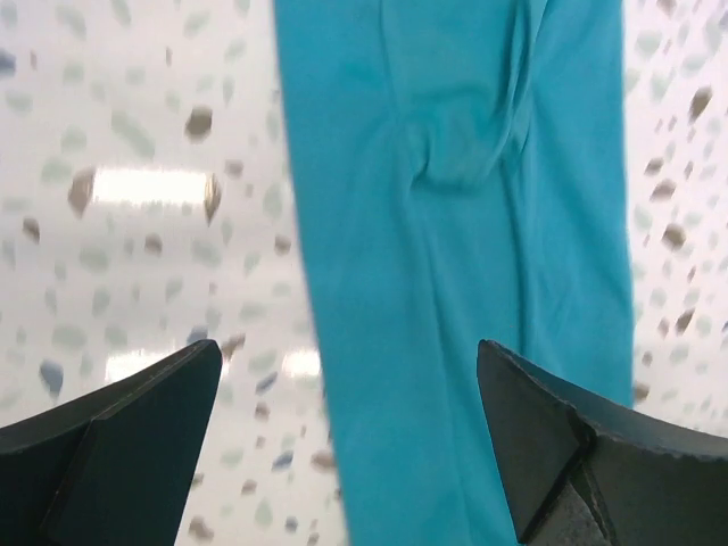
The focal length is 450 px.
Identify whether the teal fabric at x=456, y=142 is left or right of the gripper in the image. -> Right, no doubt.
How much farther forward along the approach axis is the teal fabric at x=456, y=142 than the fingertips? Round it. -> 0.19 meters or so.
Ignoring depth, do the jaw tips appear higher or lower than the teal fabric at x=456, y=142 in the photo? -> In the photo, the jaw tips appear lower than the teal fabric at x=456, y=142.
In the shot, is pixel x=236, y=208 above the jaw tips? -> Yes.
